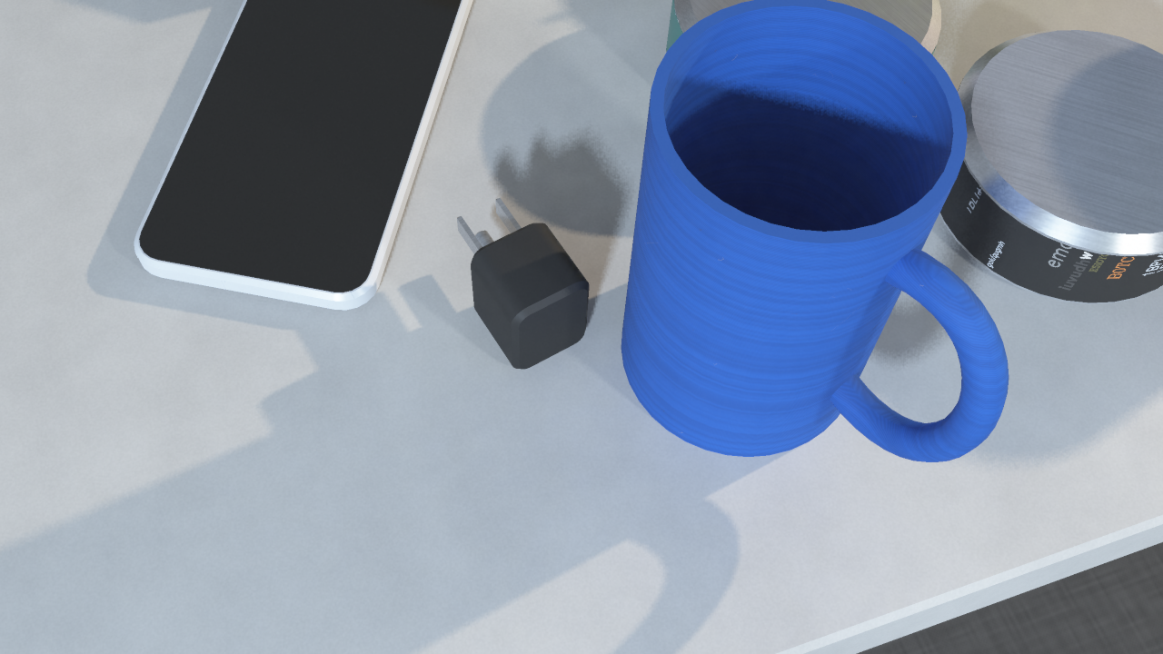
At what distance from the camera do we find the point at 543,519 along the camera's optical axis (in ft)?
1.084

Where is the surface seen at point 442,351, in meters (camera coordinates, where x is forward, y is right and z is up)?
(0.355, -0.040, -0.007)

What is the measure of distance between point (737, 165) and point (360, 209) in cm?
11.5

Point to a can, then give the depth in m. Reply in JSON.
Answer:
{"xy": [1064, 166], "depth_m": 0.352}

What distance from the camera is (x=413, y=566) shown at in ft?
1.058

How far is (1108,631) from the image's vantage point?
3.146 feet

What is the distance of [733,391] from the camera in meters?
0.309

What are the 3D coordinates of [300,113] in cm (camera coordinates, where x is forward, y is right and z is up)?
(38.7, -8.9, 6.8)

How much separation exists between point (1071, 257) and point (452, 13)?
21.2 centimetres

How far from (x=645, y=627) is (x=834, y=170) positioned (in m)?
0.130

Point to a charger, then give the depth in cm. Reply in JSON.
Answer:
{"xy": [526, 290], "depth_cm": 32.8}

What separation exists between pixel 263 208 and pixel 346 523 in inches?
4.05

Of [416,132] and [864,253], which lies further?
[416,132]

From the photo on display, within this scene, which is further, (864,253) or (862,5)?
(862,5)

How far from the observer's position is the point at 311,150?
380 mm

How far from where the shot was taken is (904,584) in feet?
1.064

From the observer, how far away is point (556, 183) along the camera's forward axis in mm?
387

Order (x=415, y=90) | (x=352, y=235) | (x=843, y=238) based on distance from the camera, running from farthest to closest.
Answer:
(x=415, y=90), (x=352, y=235), (x=843, y=238)

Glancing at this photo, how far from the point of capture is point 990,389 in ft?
0.877
